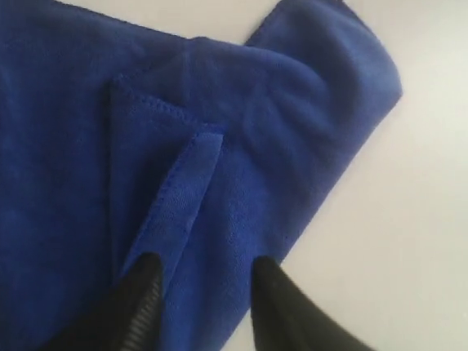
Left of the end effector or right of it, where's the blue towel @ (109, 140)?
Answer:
To bring the tool in line with the blue towel, nudge it left.
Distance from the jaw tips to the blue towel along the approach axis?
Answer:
Only counting the approach direction, the blue towel is forward of the fingertip plane by 5.2 inches.
